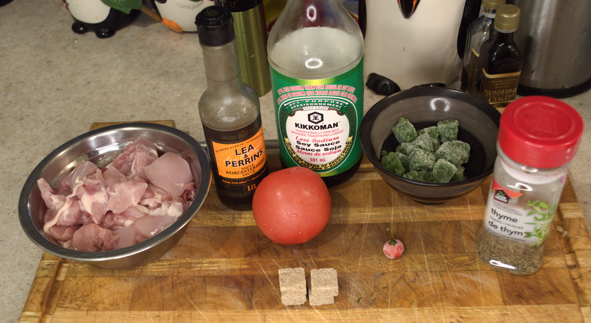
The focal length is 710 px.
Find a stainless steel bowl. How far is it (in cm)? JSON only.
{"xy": [101, 156], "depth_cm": 59.2}
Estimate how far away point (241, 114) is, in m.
0.525
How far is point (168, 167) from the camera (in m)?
0.558
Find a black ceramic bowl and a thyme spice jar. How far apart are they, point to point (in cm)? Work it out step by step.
Black ceramic bowl: pixel (426, 117), depth ≈ 58.4 cm
Thyme spice jar: pixel (528, 181), depth ≈ 46.4 cm
Gap across the image ≈ 6.6 cm
Depth gap = 58.4 - 46.4 = 12.0 cm
Distance = sqrt(gap across the image^2 + depth gap^2) = sqrt(6.6^2 + 12.0^2) = 13.7 cm
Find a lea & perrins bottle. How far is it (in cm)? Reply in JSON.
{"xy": [229, 114], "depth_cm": 52.3}
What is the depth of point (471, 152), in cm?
57.2
